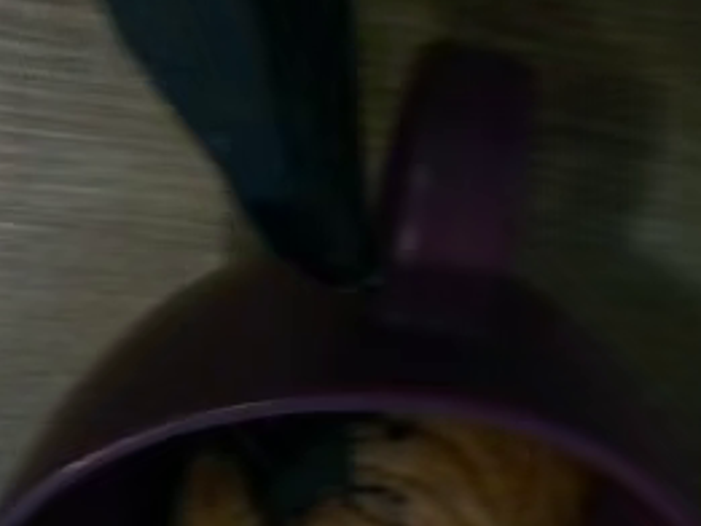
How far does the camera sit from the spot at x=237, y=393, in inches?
4.3 in
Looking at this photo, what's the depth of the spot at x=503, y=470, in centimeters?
14.9 cm
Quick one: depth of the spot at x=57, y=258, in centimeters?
18.8 cm
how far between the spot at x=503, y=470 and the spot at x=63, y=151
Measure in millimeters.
84 mm
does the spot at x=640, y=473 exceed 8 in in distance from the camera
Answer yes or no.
no
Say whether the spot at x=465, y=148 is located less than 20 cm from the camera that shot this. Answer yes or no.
yes
